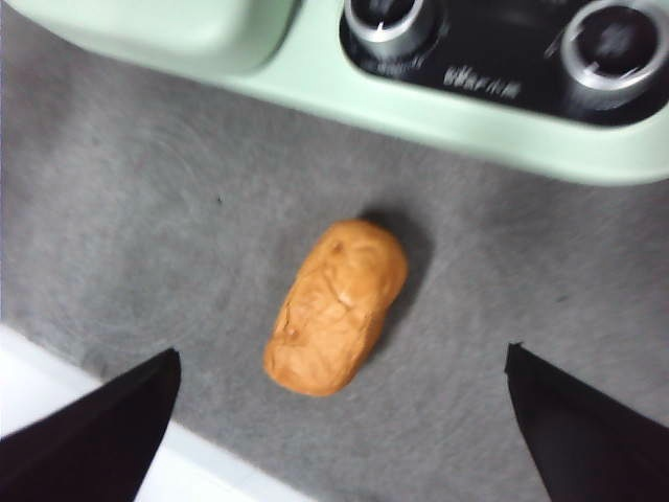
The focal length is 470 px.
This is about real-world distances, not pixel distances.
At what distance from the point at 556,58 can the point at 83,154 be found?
0.302m

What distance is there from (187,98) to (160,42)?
90 millimetres

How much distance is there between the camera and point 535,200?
232 mm

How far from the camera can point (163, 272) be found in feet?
0.999

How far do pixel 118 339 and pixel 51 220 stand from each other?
0.335 feet

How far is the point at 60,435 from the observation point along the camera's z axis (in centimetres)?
8.1

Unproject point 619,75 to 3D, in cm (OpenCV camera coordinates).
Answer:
(9.2, -5.8, 15.8)

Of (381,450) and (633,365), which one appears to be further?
(381,450)

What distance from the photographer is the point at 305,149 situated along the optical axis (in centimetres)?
27.3

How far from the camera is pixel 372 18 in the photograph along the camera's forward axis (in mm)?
188

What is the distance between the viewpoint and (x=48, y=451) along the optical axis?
0.251 feet

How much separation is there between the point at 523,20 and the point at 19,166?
0.352m

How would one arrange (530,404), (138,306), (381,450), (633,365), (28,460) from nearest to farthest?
(28,460) → (530,404) → (633,365) → (381,450) → (138,306)

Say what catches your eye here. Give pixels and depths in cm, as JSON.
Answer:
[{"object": "potato", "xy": [337, 305], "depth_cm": 21.5}]

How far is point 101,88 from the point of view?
325 millimetres

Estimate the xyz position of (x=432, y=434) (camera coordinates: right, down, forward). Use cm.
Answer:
(4.6, 9.6, 24.6)

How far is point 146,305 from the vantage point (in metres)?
0.309

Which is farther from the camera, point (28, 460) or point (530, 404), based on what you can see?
point (530, 404)
